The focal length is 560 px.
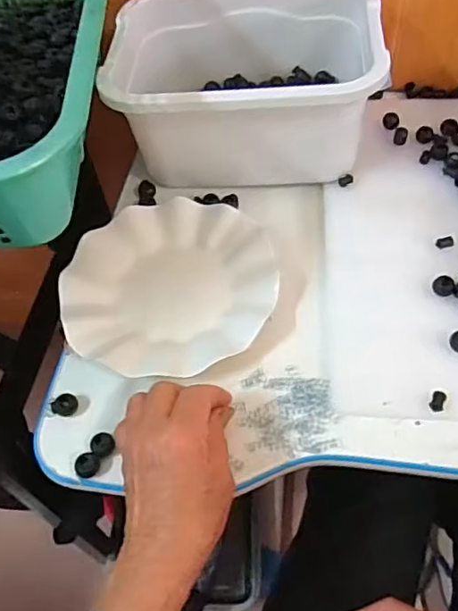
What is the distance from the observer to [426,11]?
1.905 feet

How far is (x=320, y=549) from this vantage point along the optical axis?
1.558 feet

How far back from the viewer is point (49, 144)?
1.075ft

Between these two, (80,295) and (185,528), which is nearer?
(185,528)

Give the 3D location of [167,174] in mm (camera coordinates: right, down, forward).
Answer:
(-61, -130, 556)

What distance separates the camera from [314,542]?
48.0 cm

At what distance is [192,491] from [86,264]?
24.5 centimetres

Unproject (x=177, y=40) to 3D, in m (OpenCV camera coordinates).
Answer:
(-0.055, -0.280, 0.589)

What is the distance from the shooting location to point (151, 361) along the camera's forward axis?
44.2 cm

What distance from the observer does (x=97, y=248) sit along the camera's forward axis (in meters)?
0.52

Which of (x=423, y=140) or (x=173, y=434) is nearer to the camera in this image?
(x=173, y=434)

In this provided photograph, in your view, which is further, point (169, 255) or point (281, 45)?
point (281, 45)

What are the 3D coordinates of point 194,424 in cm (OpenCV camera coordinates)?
(-2.2, 7.6, 36.3)

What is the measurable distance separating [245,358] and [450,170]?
0.935 feet

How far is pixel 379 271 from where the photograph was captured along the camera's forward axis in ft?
1.64

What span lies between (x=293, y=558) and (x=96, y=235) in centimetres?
33.3

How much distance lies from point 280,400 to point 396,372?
0.309ft

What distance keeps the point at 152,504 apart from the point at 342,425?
158 millimetres

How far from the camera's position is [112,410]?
45.0 cm

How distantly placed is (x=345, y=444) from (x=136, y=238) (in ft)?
0.87

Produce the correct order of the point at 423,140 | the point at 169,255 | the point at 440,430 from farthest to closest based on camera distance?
the point at 423,140 → the point at 169,255 → the point at 440,430

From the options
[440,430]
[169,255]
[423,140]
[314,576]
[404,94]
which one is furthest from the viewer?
[404,94]

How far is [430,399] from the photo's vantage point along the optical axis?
1.374ft
